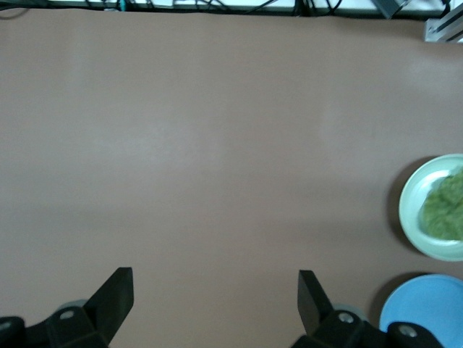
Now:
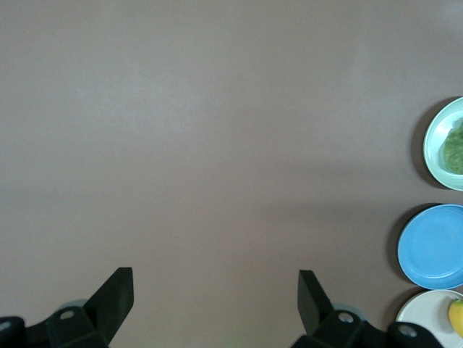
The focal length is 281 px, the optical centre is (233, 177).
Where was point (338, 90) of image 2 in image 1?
[303, 149]
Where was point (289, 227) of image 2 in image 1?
[255, 296]
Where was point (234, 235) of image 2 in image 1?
[195, 304]
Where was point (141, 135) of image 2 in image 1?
[98, 195]
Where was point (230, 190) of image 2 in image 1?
[190, 254]
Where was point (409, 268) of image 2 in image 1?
hidden
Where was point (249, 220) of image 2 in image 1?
[211, 287]
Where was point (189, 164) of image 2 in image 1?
[147, 226]
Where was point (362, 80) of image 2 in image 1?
[328, 138]
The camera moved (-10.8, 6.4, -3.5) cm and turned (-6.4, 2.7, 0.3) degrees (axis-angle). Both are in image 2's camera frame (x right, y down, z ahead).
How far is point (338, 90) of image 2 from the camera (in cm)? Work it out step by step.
Same point in image 1: (303, 149)
Lens distortion: small
Corrected for the turn = (303, 149) rotated by (6.4, -2.7, -0.3) degrees = (290, 117)
Disparity in x = 290 - 338 = -48 px
Pixels from centre = 290 - 233 = 57 px
Depth = (focal length × move right - pixels from centre × move ahead) / disparity = (281 × (-10.8) - 57 × (-3.5)) / (-48) = (-3034.8 - (-199.5)) / (-48) = -2835.3 / (-48) = 59.1 cm
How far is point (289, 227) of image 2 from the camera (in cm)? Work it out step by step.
Same point in image 1: (255, 296)
Lens distortion: small
Corrected for the turn = (255, 296) rotated by (6.4, -2.7, -0.3) degrees = (242, 260)
Disparity in x = 242 - 289 = -47 px
Pixels from centre = 242 - 233 = 9 px
Depth = (focal length × move right - pixels from centre × move ahead) / disparity = (281 × (-10.8) - 9 × (-3.5)) / (-47) = (-3034.8 - (-31.5)) / (-47) = -3003.3 / (-47) = 63.9 cm
